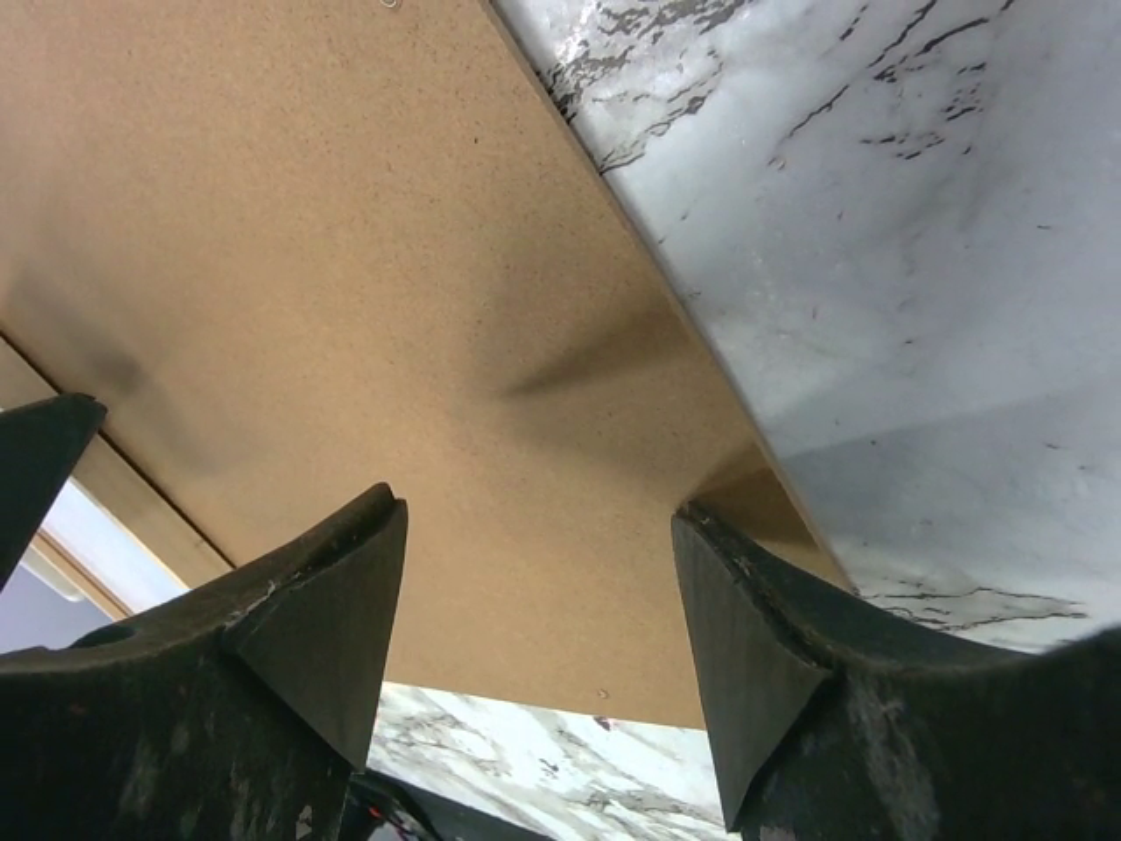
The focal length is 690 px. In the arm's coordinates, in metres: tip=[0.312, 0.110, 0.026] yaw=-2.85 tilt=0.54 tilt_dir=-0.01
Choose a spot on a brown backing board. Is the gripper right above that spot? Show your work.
Brown backing board: at (309, 232)
Where the gripper would land: (580, 463)
Gap right in the image ≈ -0.069 m
Gap up in the image ≈ 0.044 m
Image right, in the arm's axes = (cos(yaw), sin(yaw)) = (cos(-2.85), sin(-2.85)) = (-0.958, -0.287)
Image up, in the arm's axes = (-sin(yaw), cos(yaw)) = (0.287, -0.958)
Move = gap right × image right + gap up × image up = -0.069 × (-0.958, -0.287) + 0.044 × (0.287, -0.958) = (0.079, -0.022) m
Goal = tip + move = (0.312, 0.110) + (0.079, -0.022) = (0.391, 0.088) m
Length of the move = √(0.079² + (-0.022)²) = 0.082 m
Lined up (within 0.02 m)? 0.082 ≥ 0.02, so no
